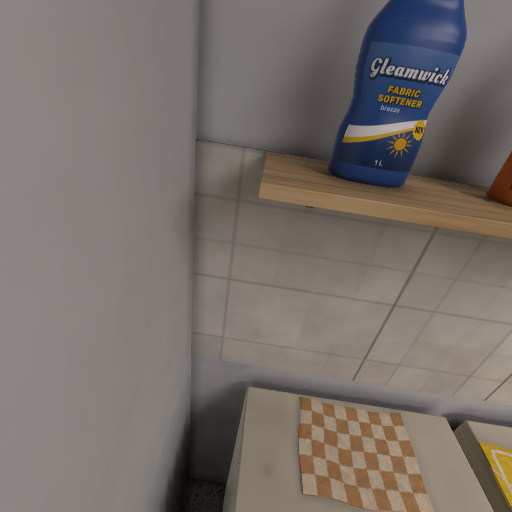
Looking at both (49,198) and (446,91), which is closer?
(49,198)

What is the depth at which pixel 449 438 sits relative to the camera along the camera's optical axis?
29.27 inches

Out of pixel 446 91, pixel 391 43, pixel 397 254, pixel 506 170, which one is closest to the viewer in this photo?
pixel 391 43

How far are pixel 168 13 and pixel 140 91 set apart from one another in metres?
0.113

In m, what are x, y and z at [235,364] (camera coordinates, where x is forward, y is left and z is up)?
(0.809, 0.062, -0.329)

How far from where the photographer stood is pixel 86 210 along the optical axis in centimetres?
21.1

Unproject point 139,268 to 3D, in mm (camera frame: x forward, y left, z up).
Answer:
(329, 143, -15)

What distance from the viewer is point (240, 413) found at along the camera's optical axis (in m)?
0.948

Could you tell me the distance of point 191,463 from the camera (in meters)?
1.189

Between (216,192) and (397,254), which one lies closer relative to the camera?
(216,192)

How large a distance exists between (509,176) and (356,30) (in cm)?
30.2

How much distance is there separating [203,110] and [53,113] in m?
0.339

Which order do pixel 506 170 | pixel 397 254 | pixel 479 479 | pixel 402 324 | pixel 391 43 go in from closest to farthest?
pixel 391 43 < pixel 506 170 < pixel 397 254 < pixel 402 324 < pixel 479 479

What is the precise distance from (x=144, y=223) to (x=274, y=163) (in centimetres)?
20.8

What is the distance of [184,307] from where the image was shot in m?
0.608

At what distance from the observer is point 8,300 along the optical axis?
0.155 m

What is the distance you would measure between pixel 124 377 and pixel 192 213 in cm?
31.9

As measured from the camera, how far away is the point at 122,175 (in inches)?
10.07

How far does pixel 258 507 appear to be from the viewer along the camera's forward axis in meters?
0.563

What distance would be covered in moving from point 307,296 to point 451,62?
0.478 meters

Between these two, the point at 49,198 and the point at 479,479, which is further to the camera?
the point at 479,479

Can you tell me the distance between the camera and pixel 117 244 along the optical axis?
26.7 cm

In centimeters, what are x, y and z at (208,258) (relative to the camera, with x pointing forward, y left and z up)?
(61.1, 10.9, -0.6)
